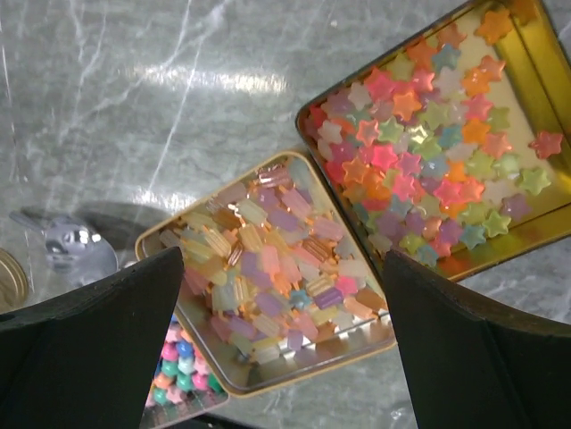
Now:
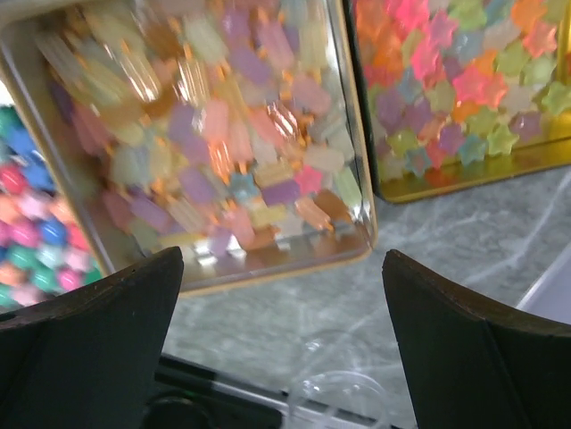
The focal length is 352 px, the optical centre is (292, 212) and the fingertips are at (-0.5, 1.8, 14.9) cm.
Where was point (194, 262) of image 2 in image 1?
[280, 357]
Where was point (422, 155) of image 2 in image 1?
[429, 250]
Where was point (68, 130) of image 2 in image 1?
[182, 282]
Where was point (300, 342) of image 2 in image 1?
[382, 414]
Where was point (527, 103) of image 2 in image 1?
[508, 190]
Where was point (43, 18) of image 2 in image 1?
[162, 227]
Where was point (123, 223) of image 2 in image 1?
[226, 337]
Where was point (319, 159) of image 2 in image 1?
[350, 269]
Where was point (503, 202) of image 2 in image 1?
[526, 269]
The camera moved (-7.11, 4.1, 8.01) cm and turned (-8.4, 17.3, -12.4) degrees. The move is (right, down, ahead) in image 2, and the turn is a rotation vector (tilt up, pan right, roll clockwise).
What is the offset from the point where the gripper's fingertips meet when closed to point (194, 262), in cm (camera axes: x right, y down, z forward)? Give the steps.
Match in image 1: (280, 357)
Lens distortion: small
Without the rotation = (280, 357) rotated by (8.4, -17.3, 12.4) degrees = (146, 290)
Parallax in x = 146 - 194 = -48 px
Pixels from centre = 146 - 292 = -146 px
Depth = (focal length * move right - pixels from centre * move ahead) / parallax = (352 * (-7.11) - (-146) * 8.01) / (-48) = (-2502.72 - (-1169.46)) / (-48) = -1333.26 / (-48) = 27.8 cm
Right of the camera = (x - centre x) * depth / focal length = (194 - 292) * 27.8 / 352 = -7.7 cm
Down from the camera = (y - centre y) * depth / focal length = (262 - 212) * 27.8 / 352 = 3.9 cm
Offset = (right, down, depth) - fingertips = (-7.7, 3.9, 27.8) - (-0.5, 1.8, 14.9) = (-7.2, 2.1, 12.9) cm
Would the fingertips close on that exact spot? no
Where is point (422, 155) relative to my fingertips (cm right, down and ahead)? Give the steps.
Match in image 1: (429, 250)
Lens distortion: small
Without the rotation = (429, 250) rotated by (8.4, -17.3, 12.4) degrees = (311, 213)
Parallax in x = 311 - 422 = -111 px
Pixels from centre = 311 - 292 = 19 px
Depth = (focal length * move right - pixels from centre * move ahead) / parallax = (352 * (-7.11) - 19 * 8.01) / (-111) = (-2502.72 - 152.19) / (-111) = -2654.91 / (-111) = 23.9 cm
Right of the camera = (x - centre x) * depth / focal length = (422 - 292) * 23.9 / 352 = 8.8 cm
Down from the camera = (y - centre y) * depth / focal length = (155 - 212) * 23.9 / 352 = -3.9 cm
Offset = (right, down, depth) - fingertips = (8.8, -3.9, 23.9) - (-0.5, 1.8, 14.9) = (9.3, -5.7, 9.0) cm
Would the fingertips close on that exact spot? no
